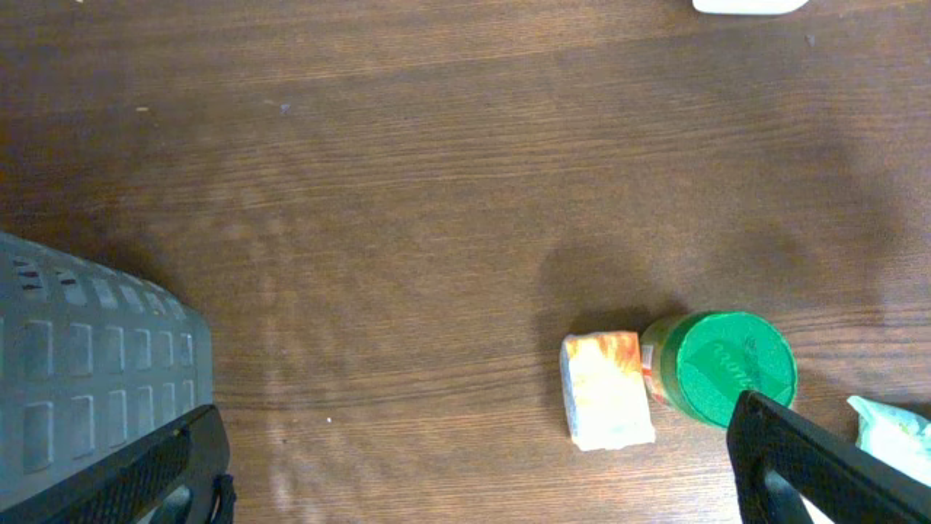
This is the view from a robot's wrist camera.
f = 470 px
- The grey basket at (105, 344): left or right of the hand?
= left
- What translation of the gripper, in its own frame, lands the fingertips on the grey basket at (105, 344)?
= 18.5 cm to the left, 7.1 cm down, 12.6 cm forward
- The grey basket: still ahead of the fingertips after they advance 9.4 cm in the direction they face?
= Yes
